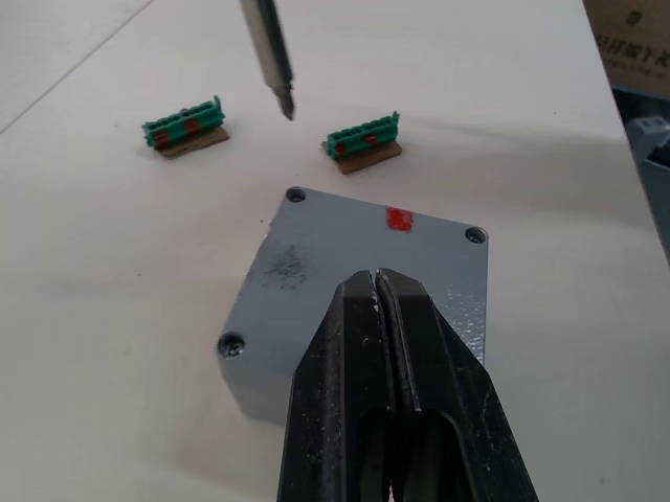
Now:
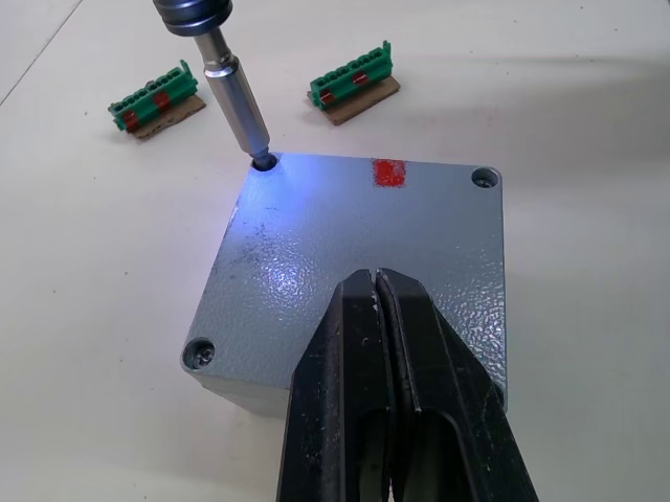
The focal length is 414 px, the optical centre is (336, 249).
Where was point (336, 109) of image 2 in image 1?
[346, 160]
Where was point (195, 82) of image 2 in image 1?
[222, 116]
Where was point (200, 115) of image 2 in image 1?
[223, 145]
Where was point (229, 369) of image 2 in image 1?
[257, 360]
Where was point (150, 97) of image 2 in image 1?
[182, 122]
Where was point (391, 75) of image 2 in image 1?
[395, 140]
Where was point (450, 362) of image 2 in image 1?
on the gripper
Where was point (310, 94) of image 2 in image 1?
[325, 144]
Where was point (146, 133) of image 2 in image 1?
[172, 153]
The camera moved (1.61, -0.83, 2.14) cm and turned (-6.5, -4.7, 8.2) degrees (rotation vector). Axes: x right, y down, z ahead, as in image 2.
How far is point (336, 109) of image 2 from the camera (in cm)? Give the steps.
In image 1: (346, 160)
Lens distortion: small
Without the rotation = (346, 160) rotated by (6.5, 4.7, -8.2) degrees = (364, 106)
Disparity in x = 364 - 336 = 28 px
Pixels from centre = 364 - 336 = 28 px
Depth = (focal length * move right - pixels from centre * move ahead) / disparity = (414 * 1.61 - 28 * 2.14) / 28 = (666.54 - 59.92) / 28 = 606.62 / 28 = 21.7 cm
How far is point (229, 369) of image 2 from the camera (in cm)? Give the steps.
In image 1: (257, 360)
Lens distortion: small
Without the rotation = (257, 360) rotated by (6.5, 4.7, -8.2) degrees = (306, 317)
Disparity in x = 306 - 229 = 77 px
Pixels from centre = 306 - 336 = -30 px
Depth = (focal length * move right - pixels from centre * move ahead) / disparity = (414 * 1.61 - (-30) * 2.14) / 77 = (666.54 - (-64.2)) / 77 = 730.74 / 77 = 9.5 cm
